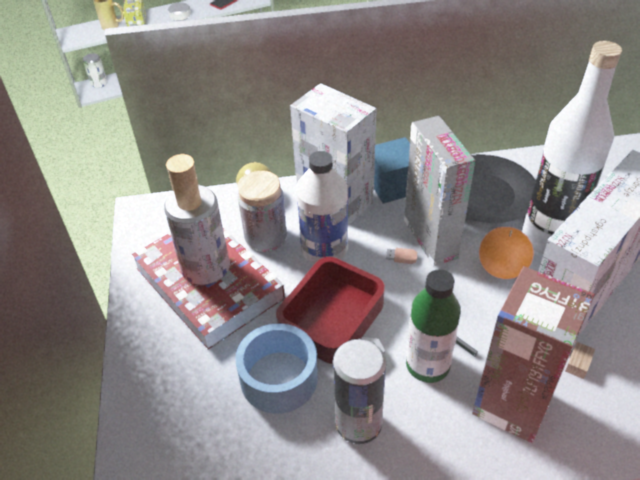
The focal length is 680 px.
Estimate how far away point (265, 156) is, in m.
1.440
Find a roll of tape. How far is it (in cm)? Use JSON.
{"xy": [266, 346], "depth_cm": 83.6}
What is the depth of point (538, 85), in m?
1.413
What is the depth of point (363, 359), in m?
0.683
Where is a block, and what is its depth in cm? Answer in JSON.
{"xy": [580, 360], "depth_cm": 80.9}
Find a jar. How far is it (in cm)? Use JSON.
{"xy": [262, 211], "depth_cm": 90.4}
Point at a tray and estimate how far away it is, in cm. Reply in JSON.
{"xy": [333, 305], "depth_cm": 89.6}
